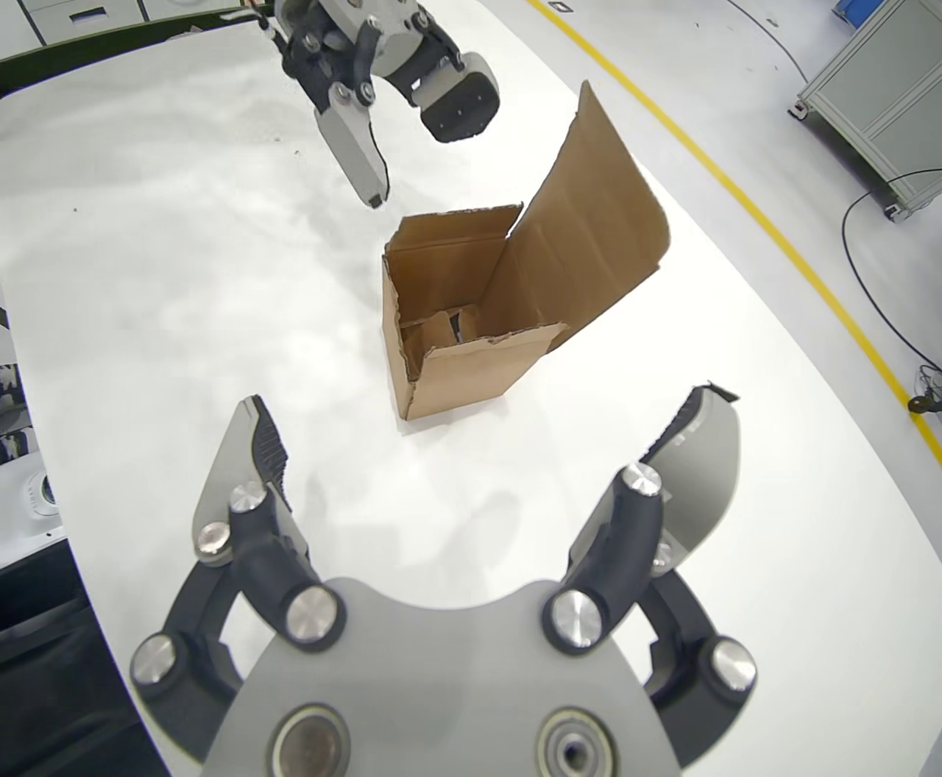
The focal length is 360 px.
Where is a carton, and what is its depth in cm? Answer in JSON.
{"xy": [479, 298], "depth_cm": 27.1}
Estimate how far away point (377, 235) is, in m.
0.30
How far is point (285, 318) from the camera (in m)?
0.27
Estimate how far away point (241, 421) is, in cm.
9.9
